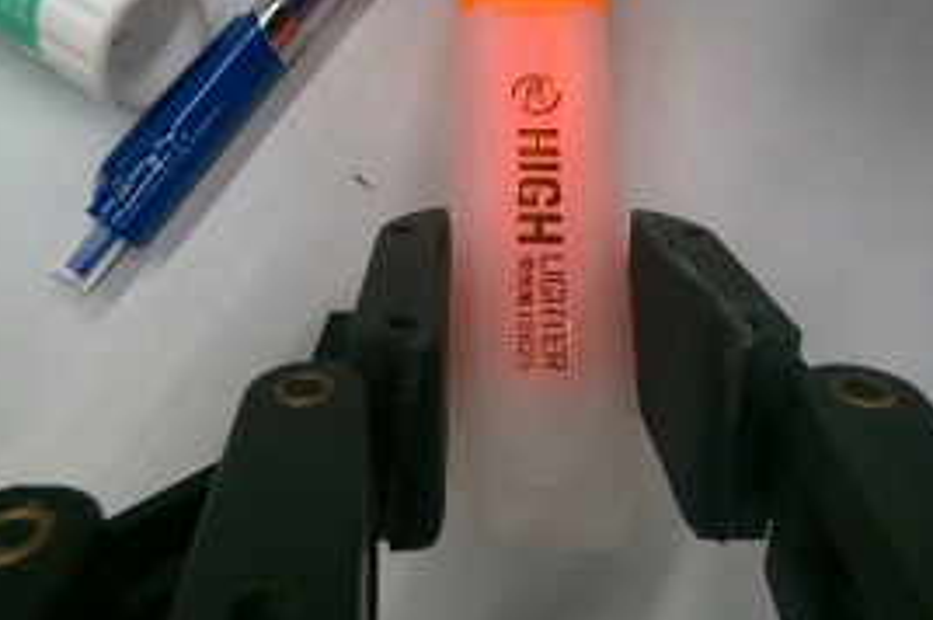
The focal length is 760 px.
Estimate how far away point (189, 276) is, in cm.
13.0
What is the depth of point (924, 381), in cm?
13.0
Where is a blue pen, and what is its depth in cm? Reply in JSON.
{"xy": [151, 172], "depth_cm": 12.8}
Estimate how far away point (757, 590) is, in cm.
11.6
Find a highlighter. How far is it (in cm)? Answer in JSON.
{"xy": [544, 451], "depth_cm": 8.6}
